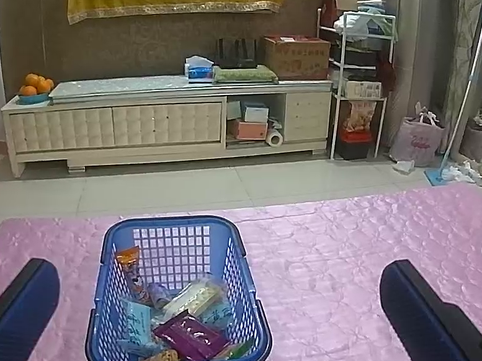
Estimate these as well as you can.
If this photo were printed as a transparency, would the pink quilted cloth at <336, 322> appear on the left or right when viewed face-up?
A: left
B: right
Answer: B
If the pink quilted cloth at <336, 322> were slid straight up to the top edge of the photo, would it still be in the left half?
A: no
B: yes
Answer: A
